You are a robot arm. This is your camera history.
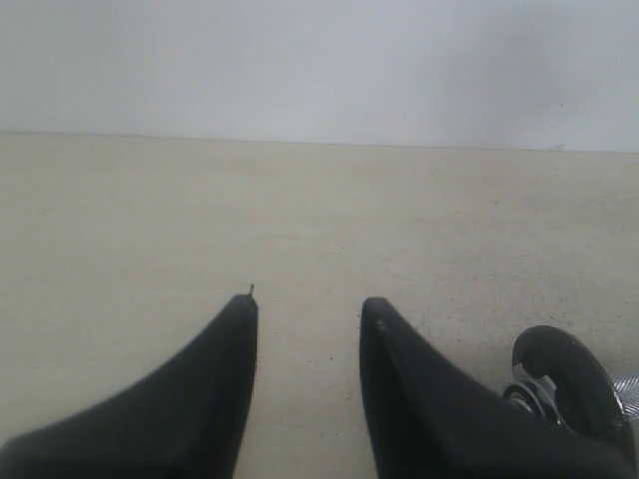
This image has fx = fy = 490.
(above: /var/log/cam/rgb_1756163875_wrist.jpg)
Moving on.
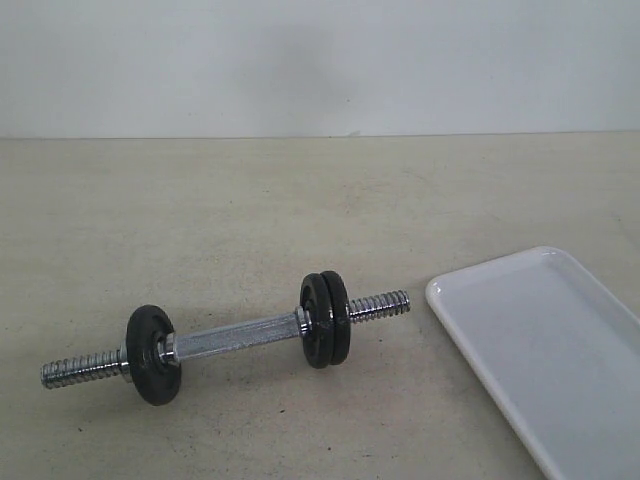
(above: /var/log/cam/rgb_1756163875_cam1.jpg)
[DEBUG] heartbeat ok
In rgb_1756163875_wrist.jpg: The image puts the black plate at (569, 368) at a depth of 0.246 metres.
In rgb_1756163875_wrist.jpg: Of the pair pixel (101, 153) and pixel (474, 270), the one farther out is pixel (101, 153).
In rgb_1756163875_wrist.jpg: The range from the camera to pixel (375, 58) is 0.596 metres.
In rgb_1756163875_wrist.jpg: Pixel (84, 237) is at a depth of 0.462 metres.
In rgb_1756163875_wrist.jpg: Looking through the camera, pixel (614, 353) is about 0.369 metres away.
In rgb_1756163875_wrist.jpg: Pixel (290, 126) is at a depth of 0.644 metres.
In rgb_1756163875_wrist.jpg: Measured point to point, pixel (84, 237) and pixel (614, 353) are 0.455 metres apart.
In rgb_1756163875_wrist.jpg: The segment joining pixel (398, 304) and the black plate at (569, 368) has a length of 0.166 metres.
